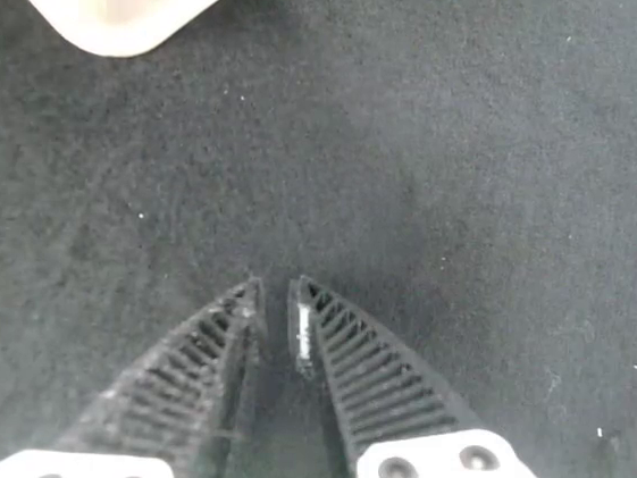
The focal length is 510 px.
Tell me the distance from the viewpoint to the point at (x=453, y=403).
About 3.6 in
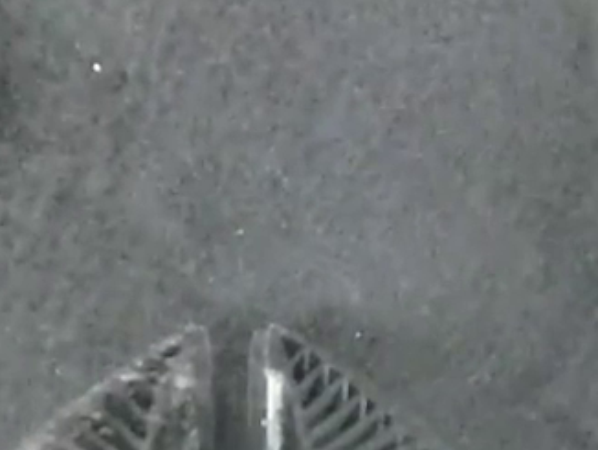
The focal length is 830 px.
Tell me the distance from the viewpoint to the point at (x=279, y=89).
About 5.4 in
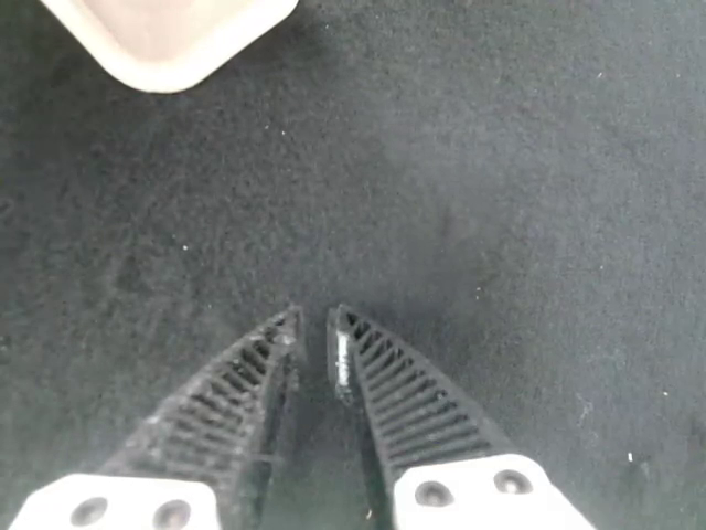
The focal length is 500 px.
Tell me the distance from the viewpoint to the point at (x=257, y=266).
About 5.9 in
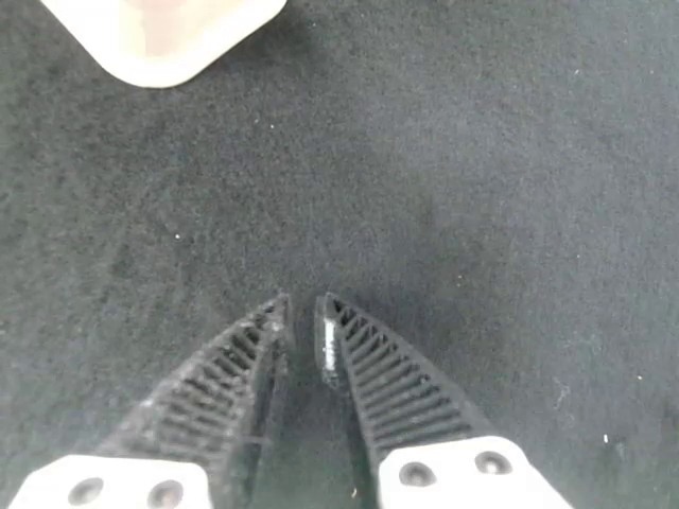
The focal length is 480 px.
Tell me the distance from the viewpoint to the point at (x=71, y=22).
About 5.5 in
